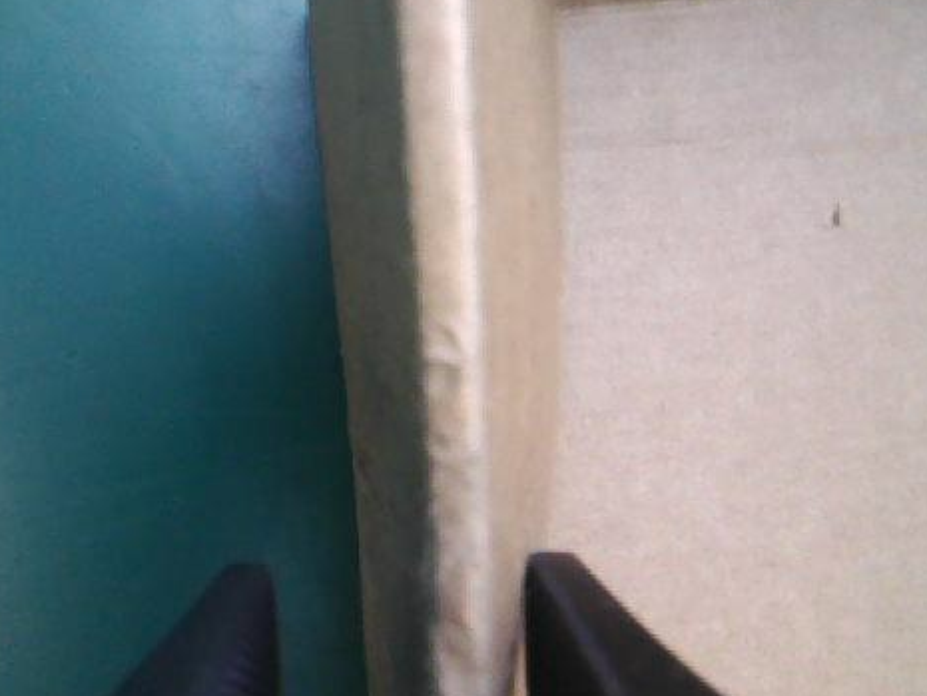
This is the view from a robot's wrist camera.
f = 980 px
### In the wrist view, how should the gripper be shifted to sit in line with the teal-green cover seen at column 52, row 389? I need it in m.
0.062 m to the left and 0.005 m up should do it.

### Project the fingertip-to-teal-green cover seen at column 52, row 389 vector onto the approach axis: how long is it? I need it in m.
0.067 m in the pointing direction.

